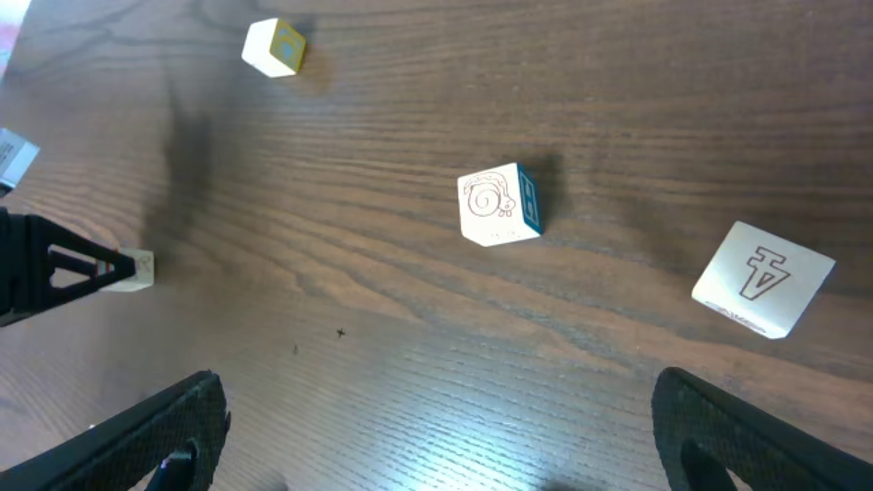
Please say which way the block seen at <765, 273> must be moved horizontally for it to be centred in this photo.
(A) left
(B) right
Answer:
A
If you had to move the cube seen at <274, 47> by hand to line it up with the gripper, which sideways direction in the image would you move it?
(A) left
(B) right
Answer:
B
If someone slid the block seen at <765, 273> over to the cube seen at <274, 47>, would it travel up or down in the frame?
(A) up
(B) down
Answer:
A
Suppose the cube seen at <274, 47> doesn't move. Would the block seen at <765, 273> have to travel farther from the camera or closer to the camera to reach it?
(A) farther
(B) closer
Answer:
A
